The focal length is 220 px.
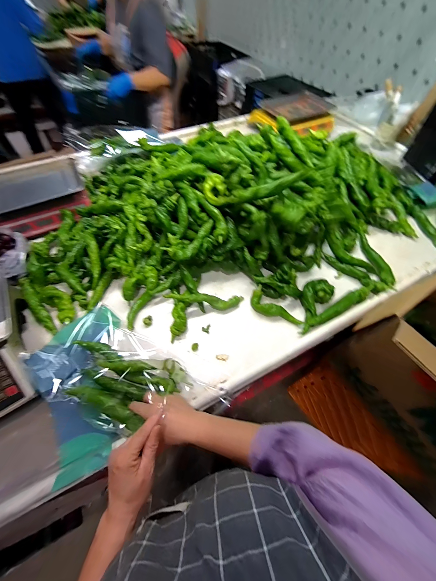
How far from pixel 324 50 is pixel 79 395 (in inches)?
91.91

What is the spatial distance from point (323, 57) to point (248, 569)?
93.05 inches

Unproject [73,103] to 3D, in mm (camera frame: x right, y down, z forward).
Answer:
(-680, -878, 1055)

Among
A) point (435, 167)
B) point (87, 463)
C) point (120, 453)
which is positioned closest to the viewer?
point (120, 453)

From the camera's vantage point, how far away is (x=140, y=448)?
1.022 ft

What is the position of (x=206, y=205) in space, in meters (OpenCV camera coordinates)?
(-0.030, -0.230, 0.609)

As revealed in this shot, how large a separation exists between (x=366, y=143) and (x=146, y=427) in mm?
1458

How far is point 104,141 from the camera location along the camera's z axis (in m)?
0.941

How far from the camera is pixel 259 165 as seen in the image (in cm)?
59.3

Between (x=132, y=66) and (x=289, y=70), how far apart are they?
4.139ft

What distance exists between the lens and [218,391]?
18.89 inches

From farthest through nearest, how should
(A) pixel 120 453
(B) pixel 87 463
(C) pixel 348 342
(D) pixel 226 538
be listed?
(C) pixel 348 342, (B) pixel 87 463, (A) pixel 120 453, (D) pixel 226 538

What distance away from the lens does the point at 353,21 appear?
52.06 inches

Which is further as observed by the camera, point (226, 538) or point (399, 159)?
point (399, 159)

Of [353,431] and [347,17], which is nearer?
[353,431]

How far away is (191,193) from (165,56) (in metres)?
1.229

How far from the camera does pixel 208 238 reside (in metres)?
0.602

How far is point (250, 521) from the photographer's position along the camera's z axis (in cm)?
21.3

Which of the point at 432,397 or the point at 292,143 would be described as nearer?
the point at 432,397

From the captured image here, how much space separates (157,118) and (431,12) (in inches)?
56.19

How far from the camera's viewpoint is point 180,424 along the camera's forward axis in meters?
0.371

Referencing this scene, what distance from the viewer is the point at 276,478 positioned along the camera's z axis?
27.9 cm

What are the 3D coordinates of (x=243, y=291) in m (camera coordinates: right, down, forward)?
(0.074, 0.002, 0.657)
